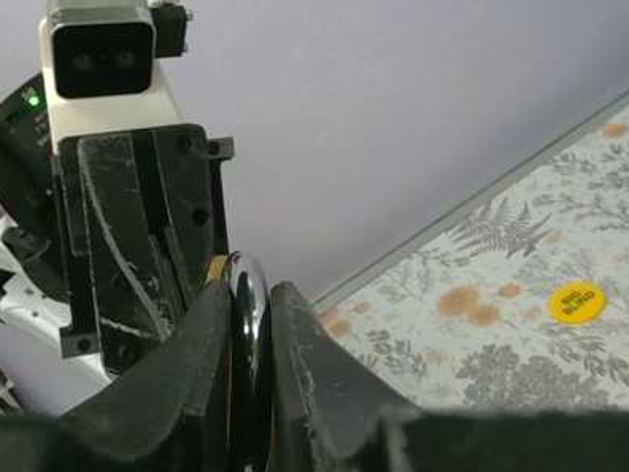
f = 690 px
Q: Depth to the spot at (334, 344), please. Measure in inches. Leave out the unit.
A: 4.1
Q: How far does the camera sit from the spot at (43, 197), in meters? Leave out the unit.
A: 0.356
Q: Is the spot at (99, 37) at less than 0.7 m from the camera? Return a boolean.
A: true
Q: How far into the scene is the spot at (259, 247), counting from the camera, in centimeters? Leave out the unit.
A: 90.3
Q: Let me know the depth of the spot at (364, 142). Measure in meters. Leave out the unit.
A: 0.894
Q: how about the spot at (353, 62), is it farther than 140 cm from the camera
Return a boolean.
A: false
